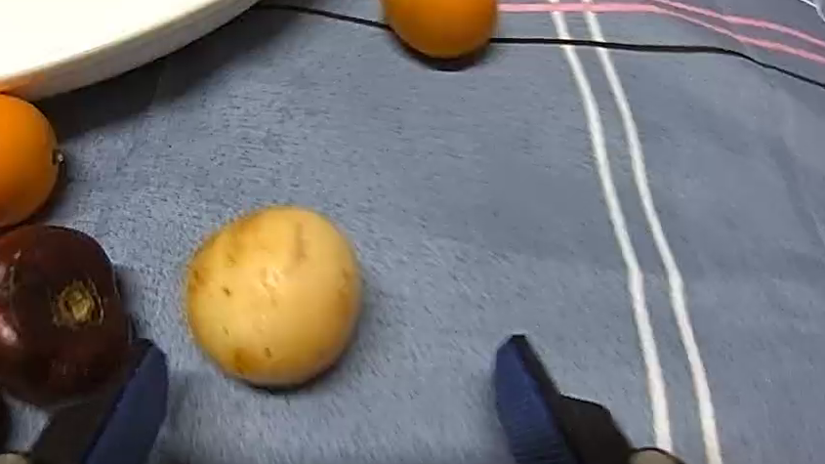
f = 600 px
Query: If the arm picks up objects in order from the left of the image to the right, which does it grab first, the pale yellow fruit seen at (x=273, y=297) or the lone orange fruit seen at (x=439, y=4)?
Result: the pale yellow fruit
Query: Suppose the image is mirrored so that its top and bottom trade places. Is the pale yellow fruit seen at (x=273, y=297) then on the left or right side?
Result: left
Query: Sorting the pale yellow fruit seen at (x=273, y=297) and the lone orange fruit seen at (x=439, y=4) by pixel row counted from the top, smallest first, which ends up first in the list: the lone orange fruit seen at (x=439, y=4) or the pale yellow fruit seen at (x=273, y=297)?
Result: the lone orange fruit
Query: Measuring distance in pixels from the image's bottom edge, which of the lone orange fruit seen at (x=439, y=4) or the pale yellow fruit seen at (x=273, y=297) is farther?
Result: the lone orange fruit
